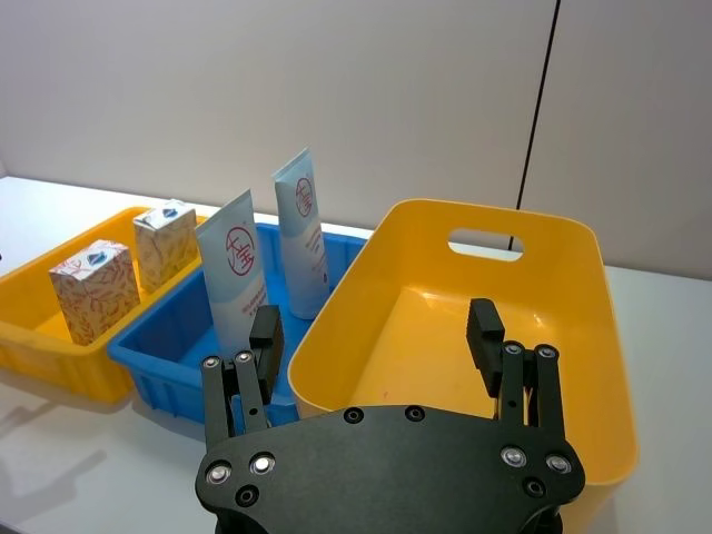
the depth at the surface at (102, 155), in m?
0.749
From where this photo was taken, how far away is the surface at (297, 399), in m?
0.242
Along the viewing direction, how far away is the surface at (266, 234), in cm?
51.9
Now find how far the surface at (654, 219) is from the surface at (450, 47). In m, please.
0.342
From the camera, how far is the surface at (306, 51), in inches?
22.5
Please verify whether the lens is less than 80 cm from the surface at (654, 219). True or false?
True.
